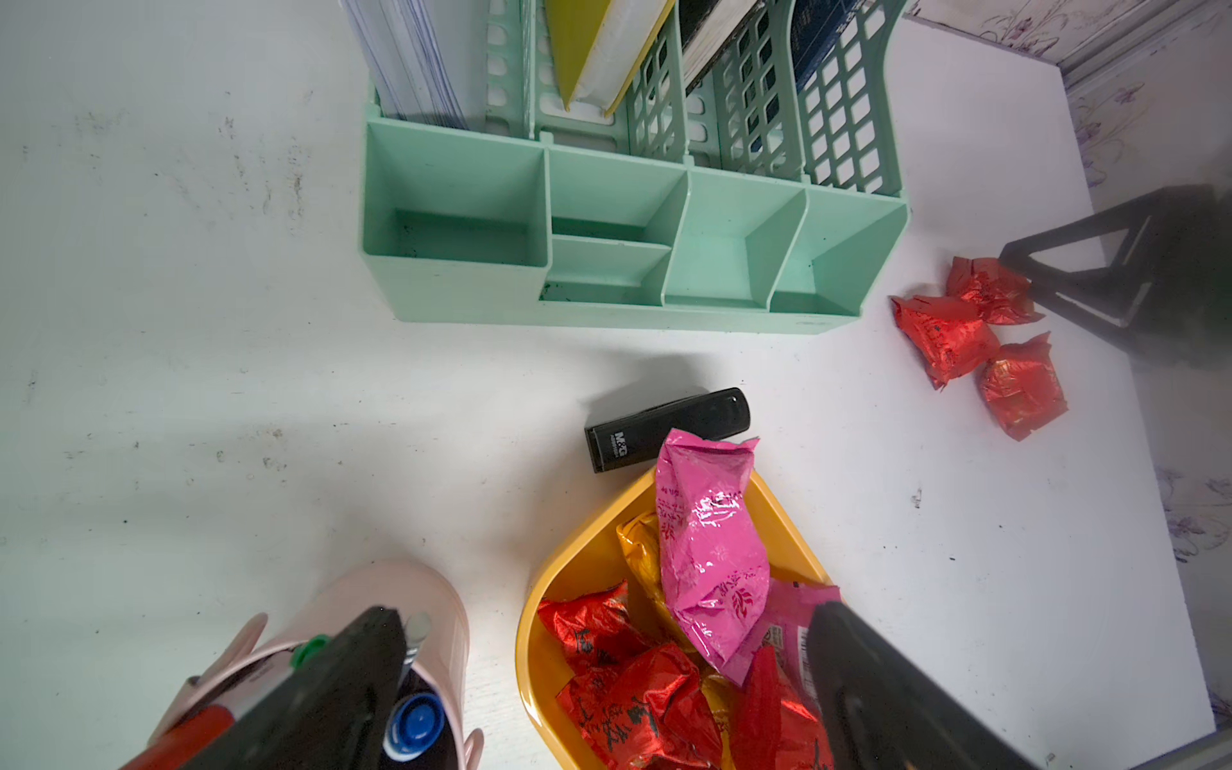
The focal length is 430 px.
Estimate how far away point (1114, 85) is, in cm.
54.3
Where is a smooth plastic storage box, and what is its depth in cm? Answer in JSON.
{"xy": [716, 210], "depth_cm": 28.3}
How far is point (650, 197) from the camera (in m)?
0.265
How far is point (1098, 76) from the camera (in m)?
0.552
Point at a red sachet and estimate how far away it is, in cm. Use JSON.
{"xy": [1020, 389], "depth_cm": 38.0}
